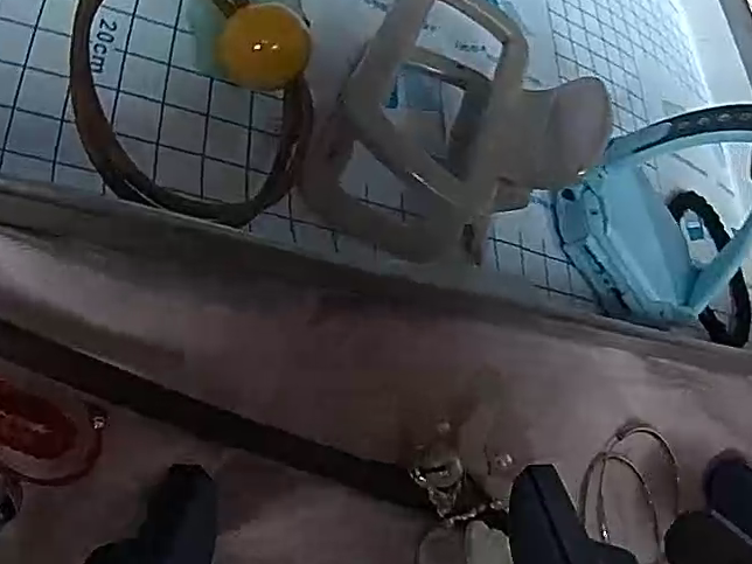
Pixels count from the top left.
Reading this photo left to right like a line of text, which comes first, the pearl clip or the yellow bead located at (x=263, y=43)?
the yellow bead

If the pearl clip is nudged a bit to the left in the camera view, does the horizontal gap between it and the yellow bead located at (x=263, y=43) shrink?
yes

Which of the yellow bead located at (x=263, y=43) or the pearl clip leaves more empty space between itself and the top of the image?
the pearl clip

